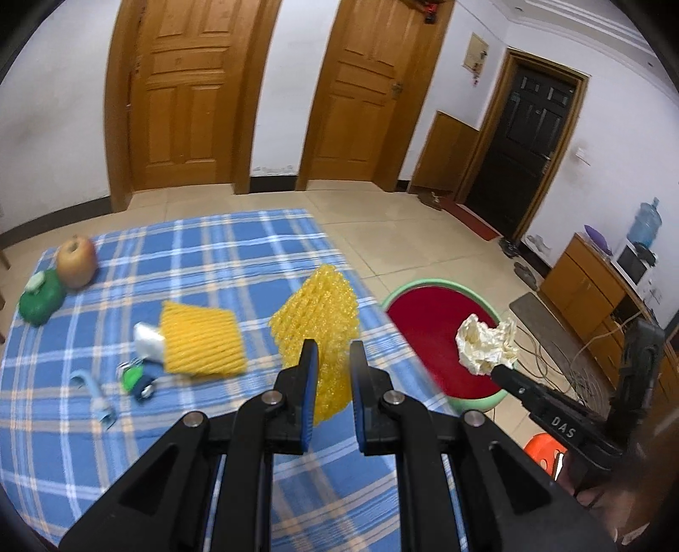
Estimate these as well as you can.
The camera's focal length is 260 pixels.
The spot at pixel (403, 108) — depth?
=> Approximately 1.84 meters
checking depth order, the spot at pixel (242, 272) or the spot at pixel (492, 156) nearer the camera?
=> The spot at pixel (242, 272)
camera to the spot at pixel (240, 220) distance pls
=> Approximately 0.41 meters
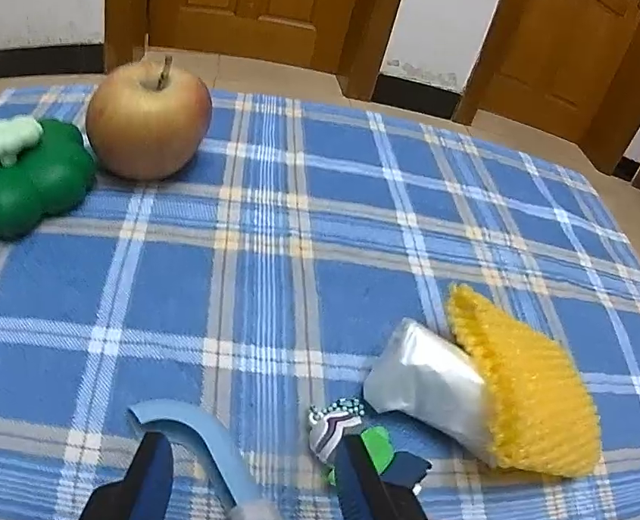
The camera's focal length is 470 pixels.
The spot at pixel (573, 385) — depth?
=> Approximately 0.18 meters
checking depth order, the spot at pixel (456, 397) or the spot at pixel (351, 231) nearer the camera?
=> The spot at pixel (456, 397)
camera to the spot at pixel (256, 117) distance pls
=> Approximately 0.33 meters
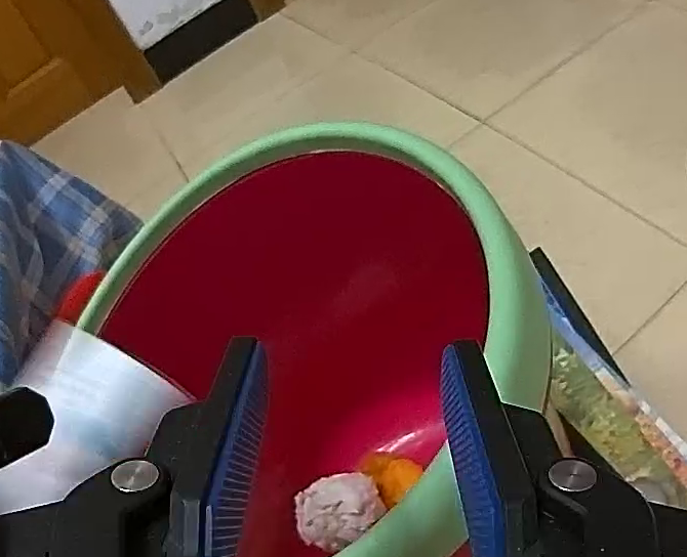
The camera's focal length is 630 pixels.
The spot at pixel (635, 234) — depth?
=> Approximately 0.82 meters
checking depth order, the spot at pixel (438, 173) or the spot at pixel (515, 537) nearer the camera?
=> The spot at pixel (515, 537)
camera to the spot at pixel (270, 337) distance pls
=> Approximately 0.39 meters
